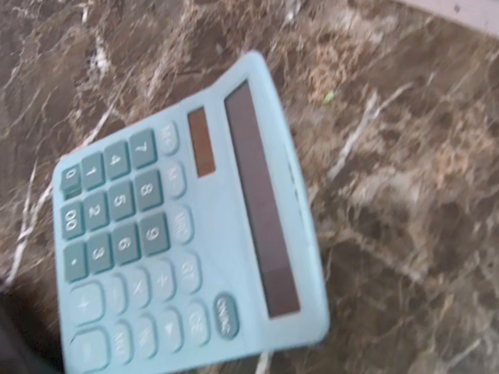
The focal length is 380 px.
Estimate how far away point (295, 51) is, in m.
0.210
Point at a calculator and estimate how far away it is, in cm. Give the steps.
Location: (190, 282)
Edge pixels: (150, 116), (204, 365)
Apparent size = √((204 − 150)² + (365 − 116)²) = 255 px
Actual size ≈ 11.4 cm
Distance = focal length × actual size / apparent size = 380 × 11.4 / 255 = 17.0 cm
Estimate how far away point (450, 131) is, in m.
0.182
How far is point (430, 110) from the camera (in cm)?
18.6
